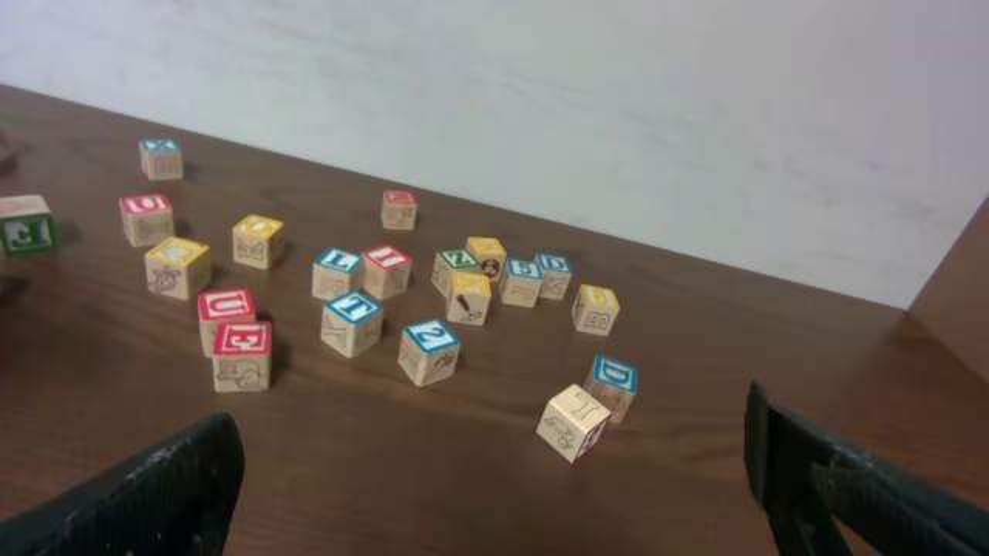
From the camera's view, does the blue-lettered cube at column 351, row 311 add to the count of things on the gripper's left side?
Yes

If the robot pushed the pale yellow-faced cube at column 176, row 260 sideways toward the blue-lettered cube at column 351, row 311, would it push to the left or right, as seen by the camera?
Right

